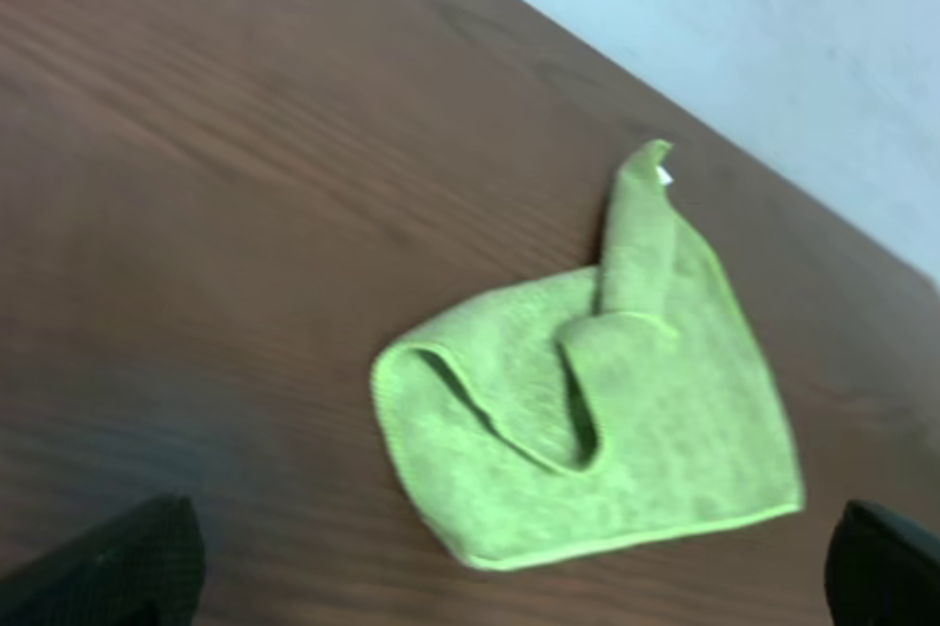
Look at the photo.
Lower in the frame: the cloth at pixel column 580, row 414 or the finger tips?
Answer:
The finger tips.
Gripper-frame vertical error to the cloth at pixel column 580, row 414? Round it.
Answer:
Down: 13cm.
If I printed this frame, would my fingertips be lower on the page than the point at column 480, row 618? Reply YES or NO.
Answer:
NO.
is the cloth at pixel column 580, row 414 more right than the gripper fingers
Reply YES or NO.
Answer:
YES.
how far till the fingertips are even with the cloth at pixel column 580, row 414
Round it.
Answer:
20cm.
